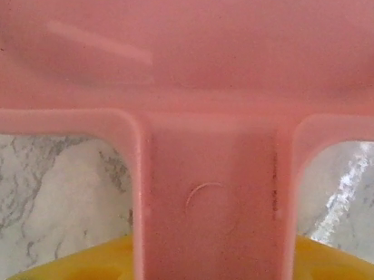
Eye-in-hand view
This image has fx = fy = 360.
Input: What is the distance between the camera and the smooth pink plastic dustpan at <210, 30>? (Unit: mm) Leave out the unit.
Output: 89
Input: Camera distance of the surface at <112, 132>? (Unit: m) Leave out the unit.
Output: 0.058
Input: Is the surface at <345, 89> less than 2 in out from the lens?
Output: no
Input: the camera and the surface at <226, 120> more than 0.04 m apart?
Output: yes
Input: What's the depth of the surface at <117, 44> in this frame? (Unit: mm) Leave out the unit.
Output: 90
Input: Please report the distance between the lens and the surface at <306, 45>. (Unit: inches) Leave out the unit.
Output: 3.5
